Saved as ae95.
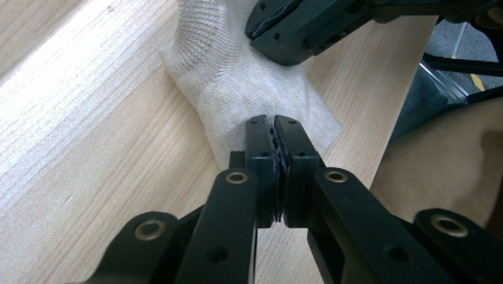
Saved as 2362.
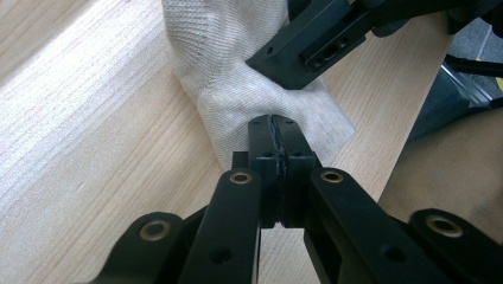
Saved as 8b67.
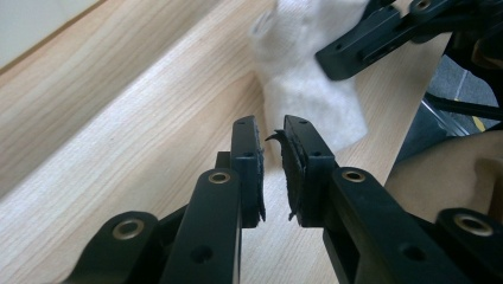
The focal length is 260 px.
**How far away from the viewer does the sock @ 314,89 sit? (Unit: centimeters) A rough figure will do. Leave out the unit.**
13

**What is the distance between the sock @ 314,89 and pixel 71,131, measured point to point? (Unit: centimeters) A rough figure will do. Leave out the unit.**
13

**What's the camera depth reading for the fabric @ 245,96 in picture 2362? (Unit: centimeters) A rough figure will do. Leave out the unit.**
10

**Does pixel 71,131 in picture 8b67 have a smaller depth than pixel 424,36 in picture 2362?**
yes

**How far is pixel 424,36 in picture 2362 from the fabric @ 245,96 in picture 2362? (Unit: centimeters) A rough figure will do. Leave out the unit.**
14

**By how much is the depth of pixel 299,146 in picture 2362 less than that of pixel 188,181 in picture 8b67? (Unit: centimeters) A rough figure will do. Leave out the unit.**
6

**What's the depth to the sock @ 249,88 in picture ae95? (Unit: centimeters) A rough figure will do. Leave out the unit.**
9

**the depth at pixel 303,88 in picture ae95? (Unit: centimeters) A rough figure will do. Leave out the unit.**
11

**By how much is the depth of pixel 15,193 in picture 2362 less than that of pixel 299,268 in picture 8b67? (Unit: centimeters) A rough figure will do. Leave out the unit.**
5

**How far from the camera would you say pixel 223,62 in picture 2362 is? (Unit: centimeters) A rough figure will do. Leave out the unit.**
10

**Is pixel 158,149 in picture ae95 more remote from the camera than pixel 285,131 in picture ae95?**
yes

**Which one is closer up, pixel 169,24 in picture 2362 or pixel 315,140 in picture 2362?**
pixel 169,24 in picture 2362

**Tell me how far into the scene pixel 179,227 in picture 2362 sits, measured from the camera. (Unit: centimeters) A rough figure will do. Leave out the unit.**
6

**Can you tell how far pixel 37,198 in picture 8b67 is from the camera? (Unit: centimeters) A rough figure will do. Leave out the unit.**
12

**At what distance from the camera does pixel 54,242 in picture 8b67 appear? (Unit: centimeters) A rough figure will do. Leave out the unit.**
12

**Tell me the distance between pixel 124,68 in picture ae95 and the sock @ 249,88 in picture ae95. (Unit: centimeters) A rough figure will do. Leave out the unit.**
6

